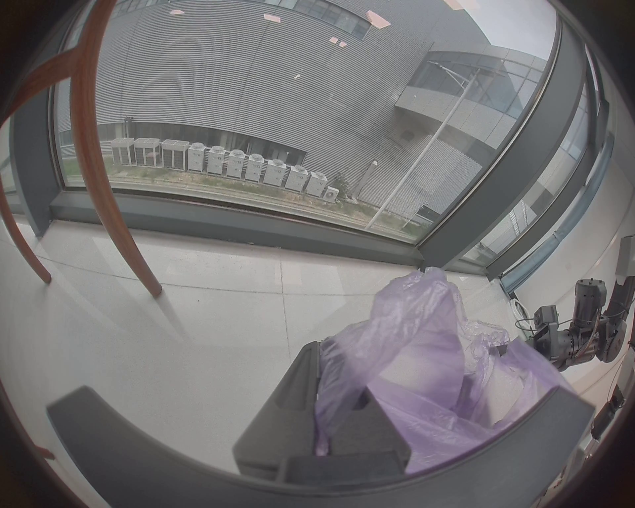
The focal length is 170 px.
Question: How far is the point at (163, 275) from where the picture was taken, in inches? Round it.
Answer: It's roughly 11 inches from the lens.

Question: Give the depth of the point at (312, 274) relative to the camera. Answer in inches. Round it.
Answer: Looks like 17 inches.

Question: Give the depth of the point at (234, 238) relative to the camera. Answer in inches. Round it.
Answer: I'd estimate 15 inches.

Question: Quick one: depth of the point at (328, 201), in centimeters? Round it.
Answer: The point at (328, 201) sits about 49 centimeters away.

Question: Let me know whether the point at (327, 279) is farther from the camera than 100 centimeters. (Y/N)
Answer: N.

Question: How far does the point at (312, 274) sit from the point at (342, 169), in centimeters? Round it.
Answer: I'd say 29 centimeters.

